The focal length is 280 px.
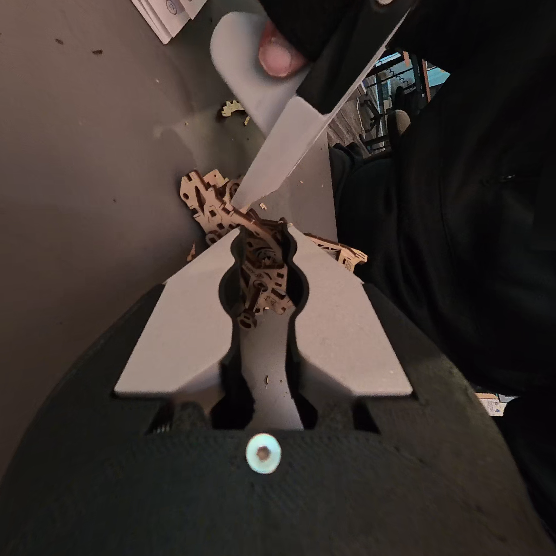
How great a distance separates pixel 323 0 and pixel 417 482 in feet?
0.417

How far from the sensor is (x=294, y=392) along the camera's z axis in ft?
0.750

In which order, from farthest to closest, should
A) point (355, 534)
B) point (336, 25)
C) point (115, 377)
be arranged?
point (336, 25)
point (115, 377)
point (355, 534)

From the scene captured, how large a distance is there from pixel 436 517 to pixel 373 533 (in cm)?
1.0

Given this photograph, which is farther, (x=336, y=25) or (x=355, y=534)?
(x=336, y=25)

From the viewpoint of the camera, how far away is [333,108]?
10.4 cm

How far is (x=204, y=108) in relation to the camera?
0.164 m

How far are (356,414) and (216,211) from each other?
108mm

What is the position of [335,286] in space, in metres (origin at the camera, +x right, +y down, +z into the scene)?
(0.018, 0.002, 0.094)

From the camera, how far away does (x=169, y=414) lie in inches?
2.52

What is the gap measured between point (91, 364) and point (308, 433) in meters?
0.053

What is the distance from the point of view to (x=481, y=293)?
290 millimetres

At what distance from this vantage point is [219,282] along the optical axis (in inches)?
3.71

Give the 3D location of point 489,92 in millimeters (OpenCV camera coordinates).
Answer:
(208, -185, 277)

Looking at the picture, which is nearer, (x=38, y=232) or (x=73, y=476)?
(x=73, y=476)

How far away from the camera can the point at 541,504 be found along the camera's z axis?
0.244 meters

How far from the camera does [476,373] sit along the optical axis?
0.329m
